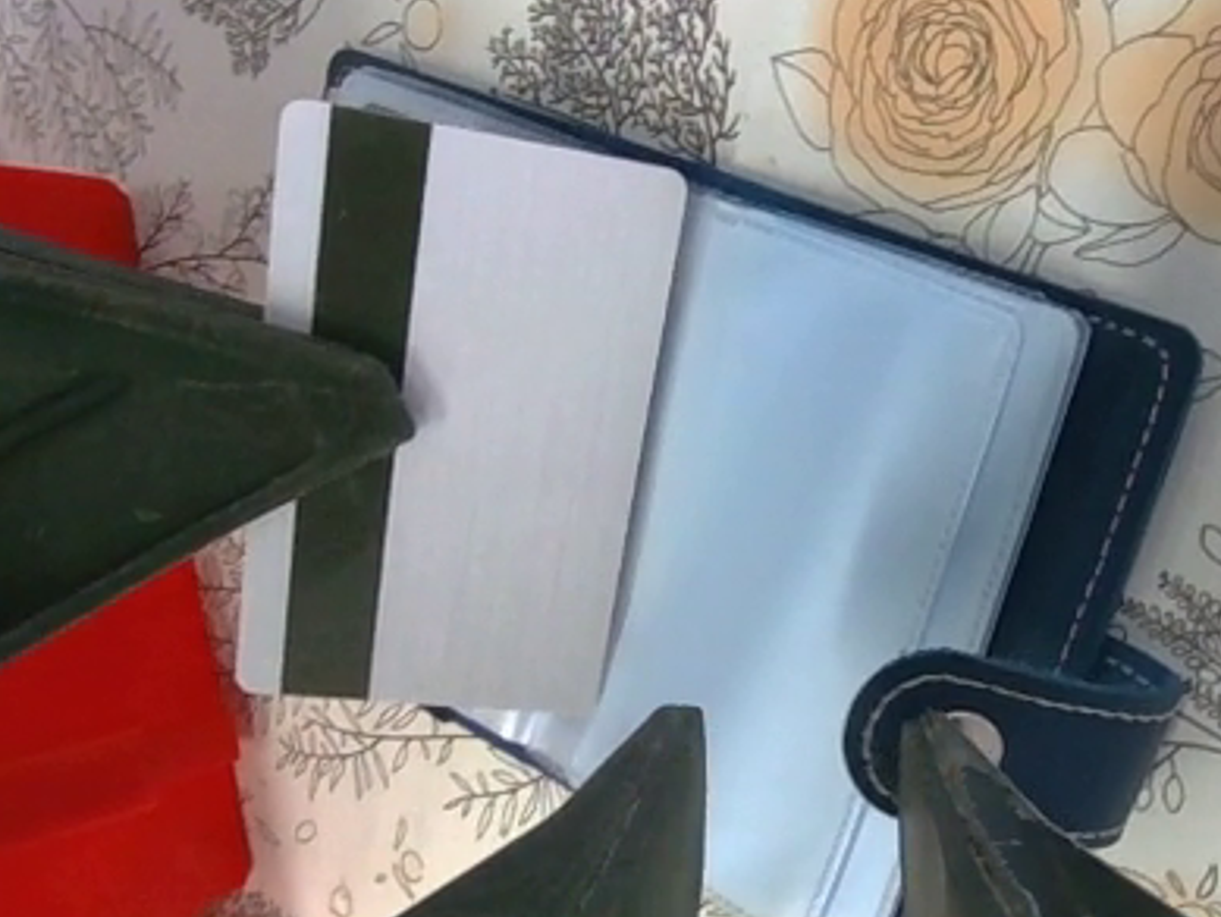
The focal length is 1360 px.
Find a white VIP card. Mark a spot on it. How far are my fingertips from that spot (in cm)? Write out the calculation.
Where the fingertips would meet: pixel (799, 739), depth ≈ 14.9 cm
White VIP card: pixel (466, 243), depth ≈ 18.3 cm
Ahead = object depth − fingertip depth = 18.3 − 14.9 = 3.4 cm
Right of the fingertips ≈ -4.5 cm
Down from the fingertips ≈ -6.3 cm
Total distance = √(ahead² + right² + down²) = √(3.4² + (-4.5)² + (-6.3)²) = 8.5 cm
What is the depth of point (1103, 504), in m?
0.168
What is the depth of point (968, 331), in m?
0.170
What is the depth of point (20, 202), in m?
0.249
